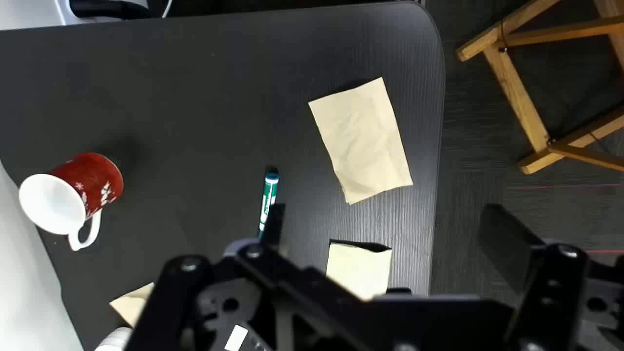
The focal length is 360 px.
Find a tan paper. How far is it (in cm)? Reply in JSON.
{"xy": [354, 113], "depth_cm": 50.9}
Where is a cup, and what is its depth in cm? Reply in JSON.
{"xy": [66, 194], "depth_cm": 51.2}
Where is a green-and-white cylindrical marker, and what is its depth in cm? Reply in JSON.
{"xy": [271, 178], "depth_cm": 54.9}
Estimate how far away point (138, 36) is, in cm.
48.6
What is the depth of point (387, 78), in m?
0.49
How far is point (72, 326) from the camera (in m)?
0.78
